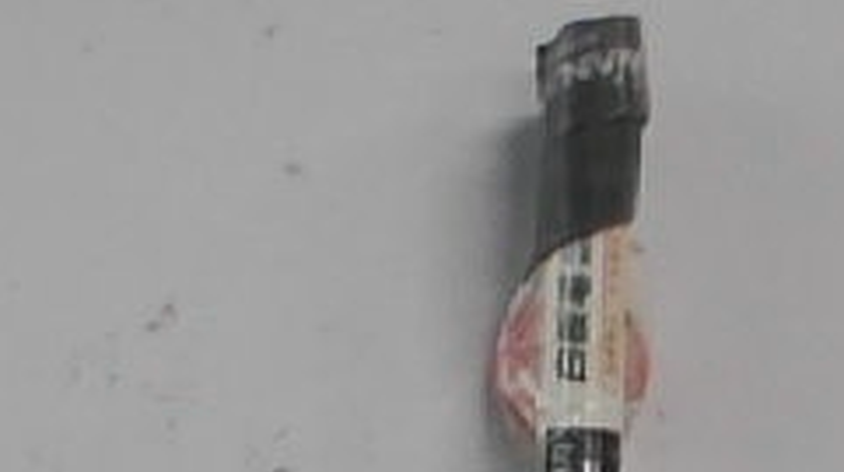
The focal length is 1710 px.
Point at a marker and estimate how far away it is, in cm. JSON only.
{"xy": [576, 354], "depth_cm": 31.9}
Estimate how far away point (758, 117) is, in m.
0.350
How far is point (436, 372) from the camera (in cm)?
34.4
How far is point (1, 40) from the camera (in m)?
0.355
